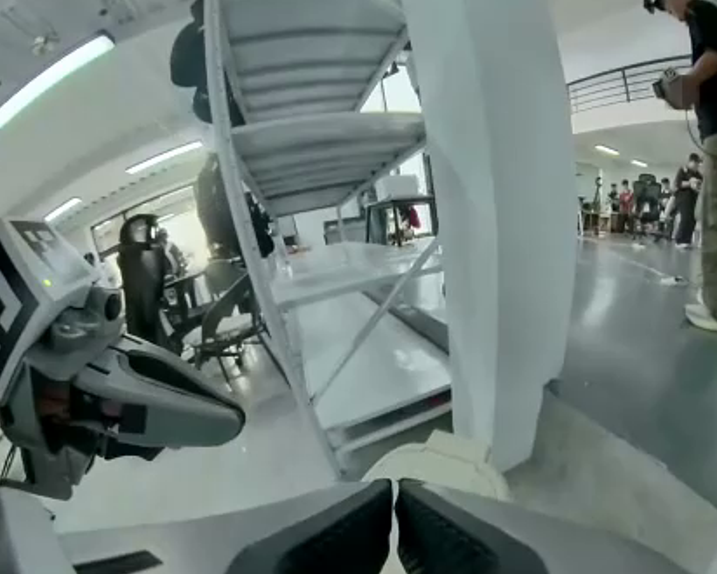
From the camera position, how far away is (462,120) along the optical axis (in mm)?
446

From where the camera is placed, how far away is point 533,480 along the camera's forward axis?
0.524 metres

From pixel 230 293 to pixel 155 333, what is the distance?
1.749 ft

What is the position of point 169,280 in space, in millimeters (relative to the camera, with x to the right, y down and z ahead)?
(-1165, -81, 1508)

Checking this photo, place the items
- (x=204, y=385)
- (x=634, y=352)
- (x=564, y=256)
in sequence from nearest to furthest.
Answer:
(x=204, y=385)
(x=564, y=256)
(x=634, y=352)

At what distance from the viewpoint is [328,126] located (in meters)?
0.628

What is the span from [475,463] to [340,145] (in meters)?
0.927

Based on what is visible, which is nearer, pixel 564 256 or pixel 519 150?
pixel 519 150

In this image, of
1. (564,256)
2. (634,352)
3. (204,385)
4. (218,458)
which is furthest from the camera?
(218,458)

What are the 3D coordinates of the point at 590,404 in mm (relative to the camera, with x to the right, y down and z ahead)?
(553, 258, 435)

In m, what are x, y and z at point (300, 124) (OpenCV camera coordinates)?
(-0.135, -0.366, 0.570)

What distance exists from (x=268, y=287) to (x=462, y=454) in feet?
1.785

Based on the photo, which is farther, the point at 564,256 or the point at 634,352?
the point at 634,352

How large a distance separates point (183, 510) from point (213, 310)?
83.9cm

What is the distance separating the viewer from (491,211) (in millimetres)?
430

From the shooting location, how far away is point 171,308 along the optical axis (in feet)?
5.056

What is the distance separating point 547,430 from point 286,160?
1.167 meters

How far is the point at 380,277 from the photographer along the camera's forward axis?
0.706 m

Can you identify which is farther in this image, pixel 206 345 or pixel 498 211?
pixel 206 345

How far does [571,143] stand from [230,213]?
0.740 meters

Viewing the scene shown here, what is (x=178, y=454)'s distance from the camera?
1.020m

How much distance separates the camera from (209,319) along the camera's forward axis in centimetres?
113.4

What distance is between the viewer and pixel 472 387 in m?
0.600
